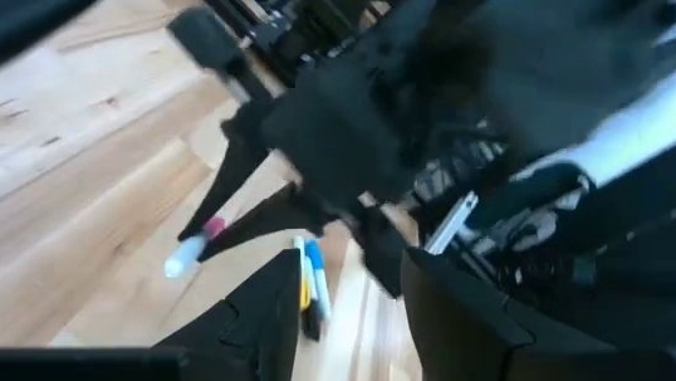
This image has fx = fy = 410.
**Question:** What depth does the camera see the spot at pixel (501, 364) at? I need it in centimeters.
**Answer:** about 6.2 cm

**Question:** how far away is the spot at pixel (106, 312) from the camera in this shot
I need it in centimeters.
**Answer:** about 23.6 cm

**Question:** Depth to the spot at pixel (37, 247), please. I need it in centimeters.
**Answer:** about 22.7 cm

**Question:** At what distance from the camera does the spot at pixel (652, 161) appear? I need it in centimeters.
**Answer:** about 256.0 cm

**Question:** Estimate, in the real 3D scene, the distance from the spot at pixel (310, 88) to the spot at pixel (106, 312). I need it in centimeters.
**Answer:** about 19.0 cm

